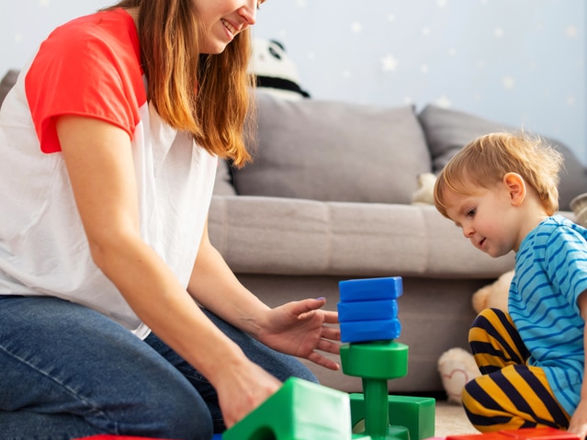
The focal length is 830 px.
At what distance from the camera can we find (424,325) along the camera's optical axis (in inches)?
77.0

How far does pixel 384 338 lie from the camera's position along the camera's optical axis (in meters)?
1.09

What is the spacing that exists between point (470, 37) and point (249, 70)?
1.81m

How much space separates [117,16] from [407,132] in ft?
5.12

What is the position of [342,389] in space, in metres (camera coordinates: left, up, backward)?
(-0.11, -0.38, -1.90)

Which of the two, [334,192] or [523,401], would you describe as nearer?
[523,401]

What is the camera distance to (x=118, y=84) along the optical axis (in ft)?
3.56

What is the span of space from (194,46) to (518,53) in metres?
2.17

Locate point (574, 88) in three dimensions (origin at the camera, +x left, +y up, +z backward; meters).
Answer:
(-1.09, 0.51, -3.17)

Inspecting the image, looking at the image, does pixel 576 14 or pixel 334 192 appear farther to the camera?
pixel 576 14

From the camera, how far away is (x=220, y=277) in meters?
1.40

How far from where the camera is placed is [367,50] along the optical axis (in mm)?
2928

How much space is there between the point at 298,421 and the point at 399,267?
3.66ft

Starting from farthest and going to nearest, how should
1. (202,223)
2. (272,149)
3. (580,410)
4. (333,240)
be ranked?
(272,149) > (333,240) > (202,223) > (580,410)

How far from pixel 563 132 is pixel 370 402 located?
7.68ft

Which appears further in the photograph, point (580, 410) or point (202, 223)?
point (202, 223)

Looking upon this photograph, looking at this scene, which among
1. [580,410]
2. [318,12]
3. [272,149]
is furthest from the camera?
[318,12]

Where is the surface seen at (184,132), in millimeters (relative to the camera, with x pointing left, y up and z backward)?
(167, 134, -1285)

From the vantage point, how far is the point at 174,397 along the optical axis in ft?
3.53

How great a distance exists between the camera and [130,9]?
1265mm

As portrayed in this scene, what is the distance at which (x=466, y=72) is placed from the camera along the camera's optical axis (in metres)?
3.04

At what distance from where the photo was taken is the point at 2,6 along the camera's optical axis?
2.52 metres

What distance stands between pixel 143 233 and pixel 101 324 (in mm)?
144
